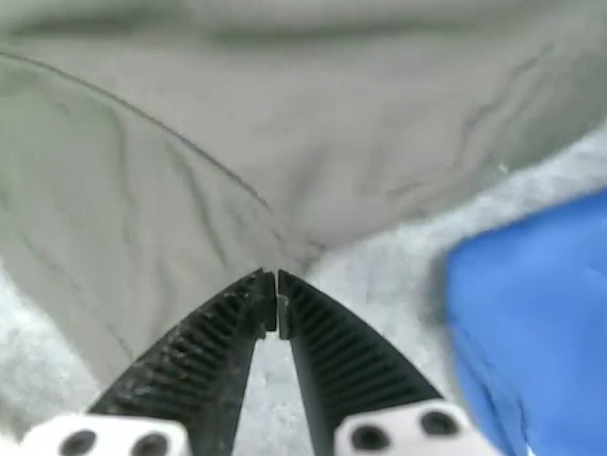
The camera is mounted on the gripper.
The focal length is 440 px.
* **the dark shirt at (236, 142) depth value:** 13.2 cm
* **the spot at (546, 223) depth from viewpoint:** 13.3 cm
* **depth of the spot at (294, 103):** 12.8 cm
